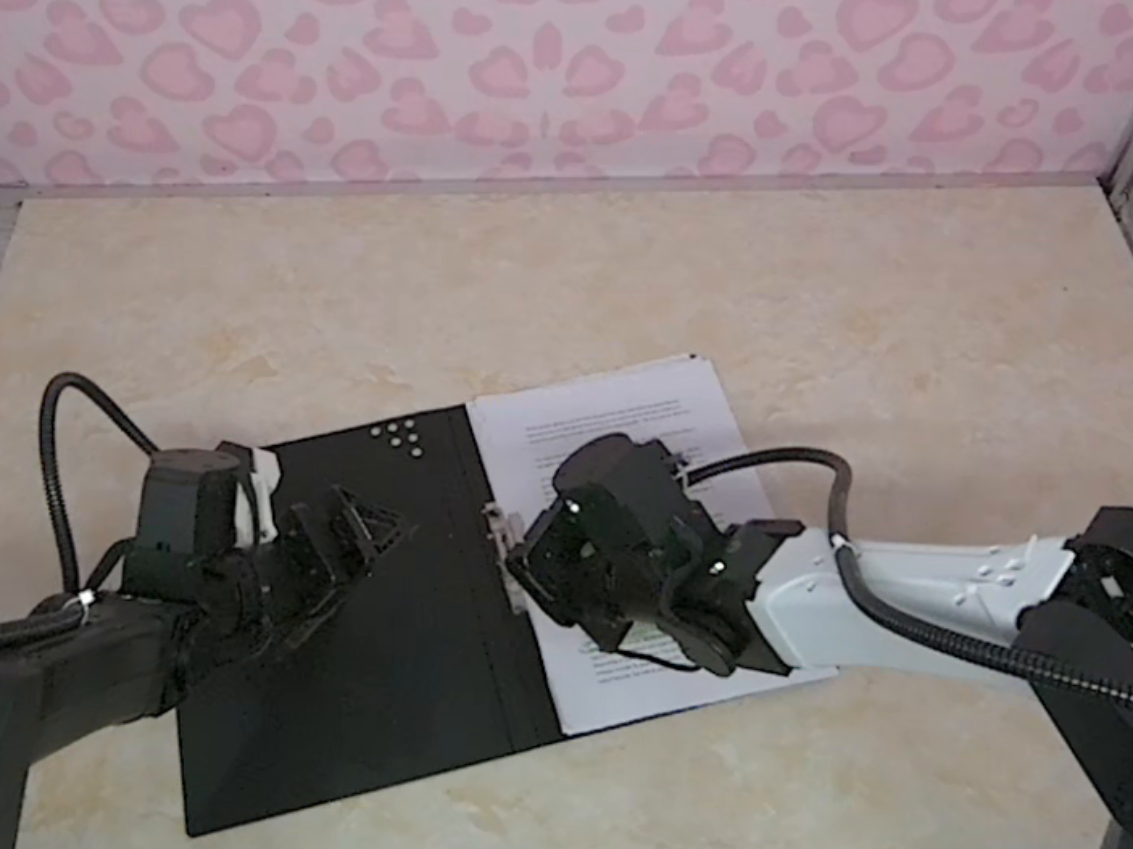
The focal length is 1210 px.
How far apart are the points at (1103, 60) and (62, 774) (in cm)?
110.4
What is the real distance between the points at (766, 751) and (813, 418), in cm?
30.7
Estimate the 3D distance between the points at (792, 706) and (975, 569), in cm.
38.3
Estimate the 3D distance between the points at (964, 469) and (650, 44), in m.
0.477
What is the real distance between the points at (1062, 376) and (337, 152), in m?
0.725
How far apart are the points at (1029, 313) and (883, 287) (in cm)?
13.9
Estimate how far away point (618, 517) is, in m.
0.726
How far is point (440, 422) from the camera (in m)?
1.047
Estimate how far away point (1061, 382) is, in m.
1.076
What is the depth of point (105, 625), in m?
0.637
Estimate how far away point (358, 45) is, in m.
1.142
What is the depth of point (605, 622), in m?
0.837
